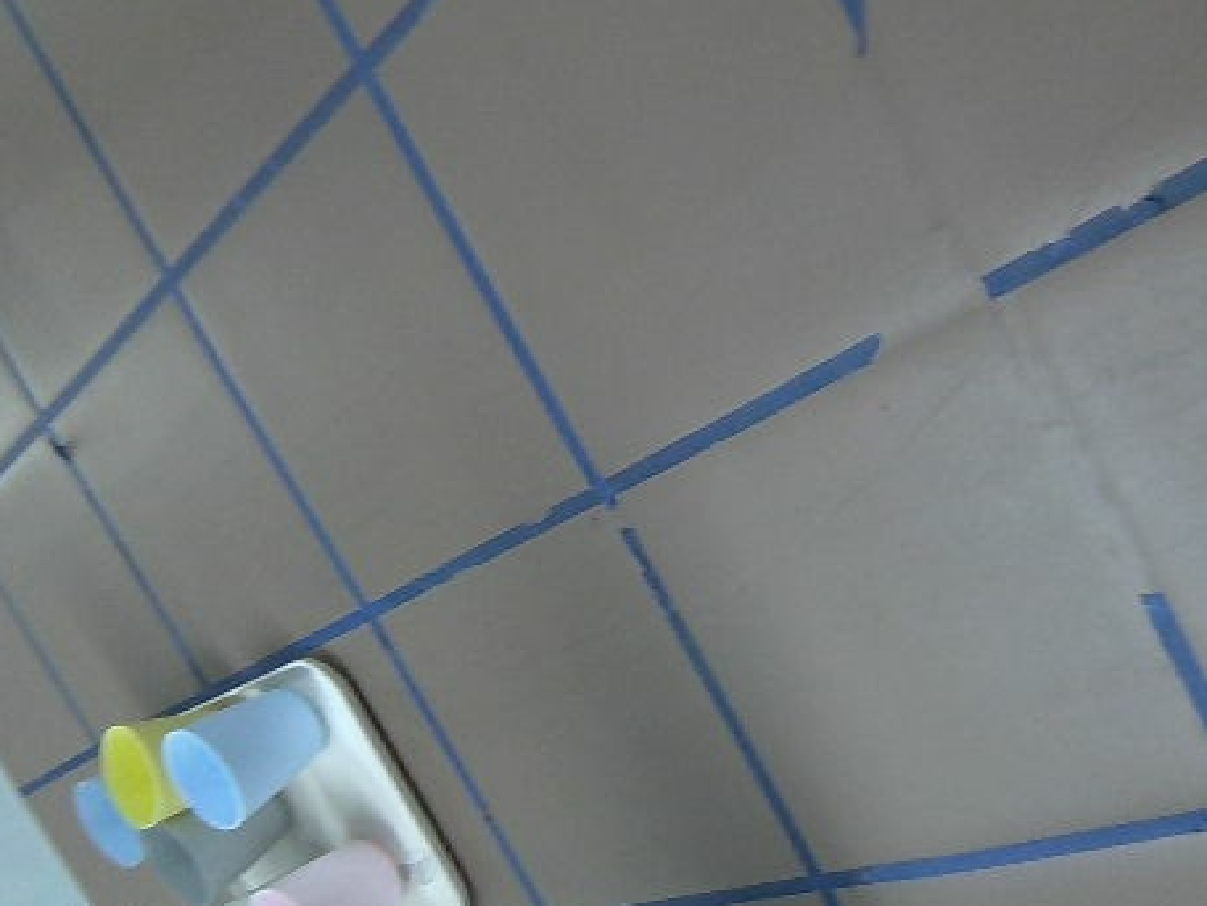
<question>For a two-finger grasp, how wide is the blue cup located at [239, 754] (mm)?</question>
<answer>68</answer>
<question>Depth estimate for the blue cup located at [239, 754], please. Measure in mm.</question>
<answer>815</answer>
